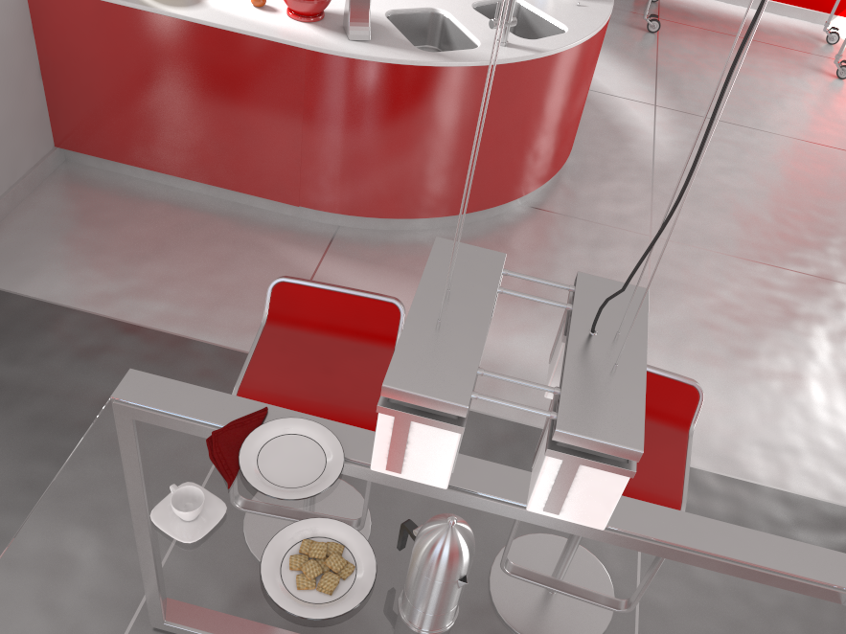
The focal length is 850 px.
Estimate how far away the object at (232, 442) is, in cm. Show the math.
Endpoints: (267, 407), (227, 488)
True span ~ 18.8 cm
Apparent span = sqrt((267 - 227)**2 + (488 - 407)**2) = 90 px
Distance = focal length * true span / apparent span = 850 * 18.8 / 90 = 177.6 cm
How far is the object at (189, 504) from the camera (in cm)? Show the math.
Endpoints: (188, 482), (188, 521)
True span ~ 7.5 cm
Apparent span = 521 - 482 = 39 px
Distance = focal length * true span / apparent span = 850 * 7.5 / 39 = 163.5 cm
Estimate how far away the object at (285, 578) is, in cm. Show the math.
Endpoints: (260, 568), (376, 568)
True span ~ 21.8 cm
Apparent span = 376 - 260 = 116 px
Distance = focal length * true span / apparent span = 850 * 21.8 / 116 = 159.7 cm
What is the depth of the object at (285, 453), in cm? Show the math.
Endpoints: (239, 458), (344, 458)
True span ~ 21.8 cm
Apparent span = 344 - 239 = 105 px
Distance = focal length * true span / apparent span = 850 * 21.8 / 105 = 176.5 cm
